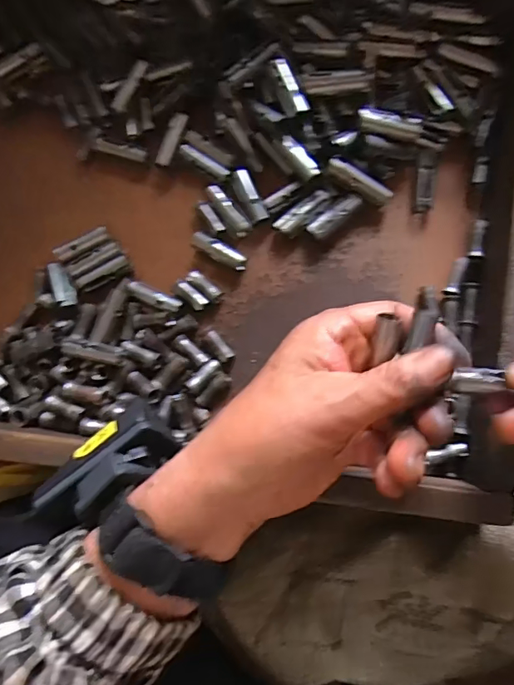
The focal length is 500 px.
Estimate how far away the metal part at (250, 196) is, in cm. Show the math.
Opposite edges: (234, 170), (260, 222)
True size ≈ 3.8 cm
Apparent size = √((260 − 234)² + (222 − 170)²) = 58 px
Distance = focal length × true size ÷ apparent size = 500 × 3.8 ÷ 58 = 32.8 cm
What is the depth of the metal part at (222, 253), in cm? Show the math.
Opposite edges: (191, 237), (246, 266)
True size ≈ 4.1 cm
Apparent size = √((246 − 191)² + (266 − 237)²) = 62 px
Distance = focal length × true size ÷ apparent size = 500 × 4.1 ÷ 62 = 33.1 cm
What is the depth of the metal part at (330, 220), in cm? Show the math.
Opposite edges: (311, 236), (360, 196)
True size ≈ 4.0 cm
Apparent size = √((360 − 311)² + (236 − 196)²) = 63 px
Distance = focal length × true size ÷ apparent size = 500 × 4.0 ÷ 63 = 31.7 cm
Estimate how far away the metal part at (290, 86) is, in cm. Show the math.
Opposite edges: (277, 57), (299, 113)
True size ≈ 3.7 cm
Apparent size = √((299 − 277)² + (113 − 57)²) = 60 px
Distance = focal length × true size ÷ apparent size = 500 × 3.7 ÷ 60 = 30.8 cm
